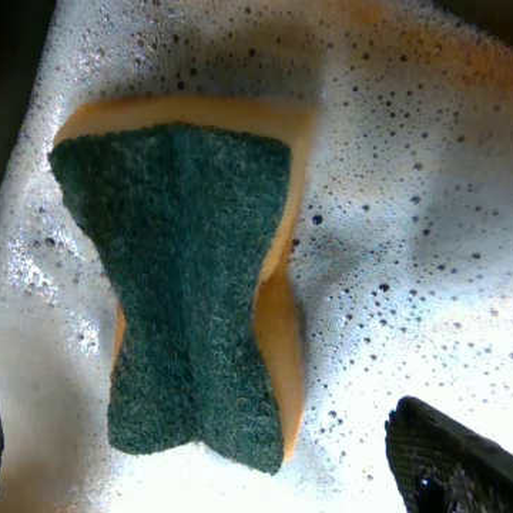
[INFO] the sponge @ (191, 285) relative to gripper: right 0.1 centimeters, up 2.2 centimeters, forward 1.8 centimeters
